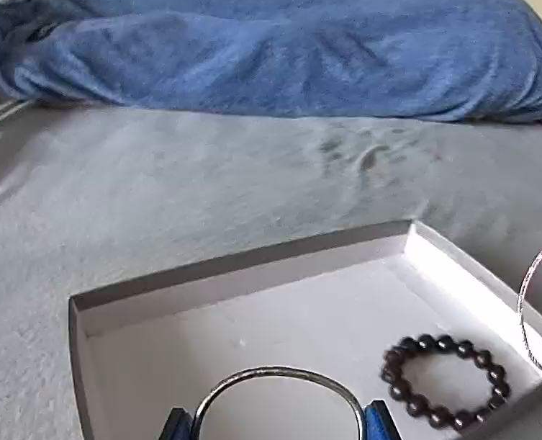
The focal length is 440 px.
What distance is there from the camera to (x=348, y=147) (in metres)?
0.649

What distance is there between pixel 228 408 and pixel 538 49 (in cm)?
103.2

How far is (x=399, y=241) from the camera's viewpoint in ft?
1.256

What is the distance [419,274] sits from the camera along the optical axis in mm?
364

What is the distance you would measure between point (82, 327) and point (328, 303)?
0.179 meters

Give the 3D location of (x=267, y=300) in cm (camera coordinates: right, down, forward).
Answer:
(-0.3, 6.0, 32.6)

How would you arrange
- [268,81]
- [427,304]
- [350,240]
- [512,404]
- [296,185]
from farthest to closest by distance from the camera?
[268,81] → [296,185] → [350,240] → [427,304] → [512,404]

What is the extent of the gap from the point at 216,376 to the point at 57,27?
0.856 m

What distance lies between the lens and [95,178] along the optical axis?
51.5 cm

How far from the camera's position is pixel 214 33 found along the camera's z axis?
0.845 metres

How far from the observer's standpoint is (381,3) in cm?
93.6

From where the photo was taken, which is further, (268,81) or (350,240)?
(268,81)

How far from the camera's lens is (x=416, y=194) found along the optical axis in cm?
51.5

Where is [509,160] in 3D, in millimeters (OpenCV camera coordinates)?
(408, -119, 689)

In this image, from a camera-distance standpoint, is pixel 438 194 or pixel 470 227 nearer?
pixel 470 227

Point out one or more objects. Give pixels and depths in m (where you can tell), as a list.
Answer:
- dark bead bracelet (445, 383)
- rolled blue blanket (280, 42): 0.836 m
- thin silver wire bangle (280, 383)
- white shallow tray (207, 285): 0.313 m
- grey bed sheet (63, 207): 0.449 m

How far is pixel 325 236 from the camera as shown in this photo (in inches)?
13.69

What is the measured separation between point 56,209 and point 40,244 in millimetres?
71
